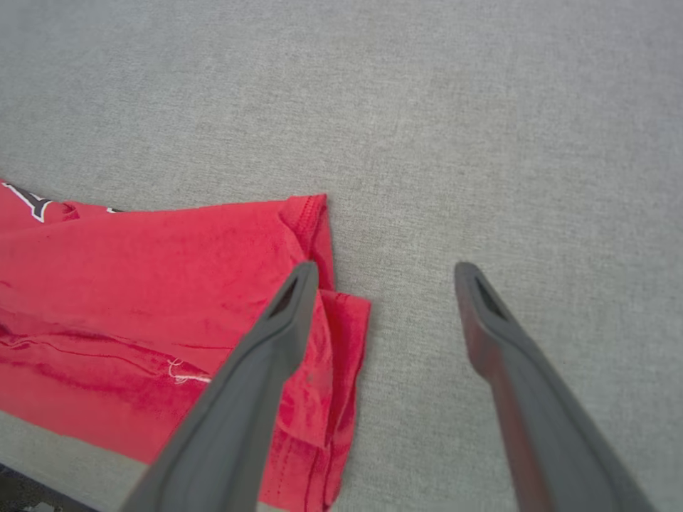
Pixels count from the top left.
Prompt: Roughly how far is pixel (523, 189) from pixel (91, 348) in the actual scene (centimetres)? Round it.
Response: approximately 27 centimetres

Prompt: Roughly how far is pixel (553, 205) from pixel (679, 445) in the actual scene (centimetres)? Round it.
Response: approximately 13 centimetres

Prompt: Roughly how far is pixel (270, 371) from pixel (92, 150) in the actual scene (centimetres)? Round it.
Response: approximately 28 centimetres

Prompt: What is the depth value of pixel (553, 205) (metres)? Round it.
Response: approximately 0.19 metres

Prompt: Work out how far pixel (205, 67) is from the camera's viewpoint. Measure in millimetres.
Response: approximately 279 millimetres

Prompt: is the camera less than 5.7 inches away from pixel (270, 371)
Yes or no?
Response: yes

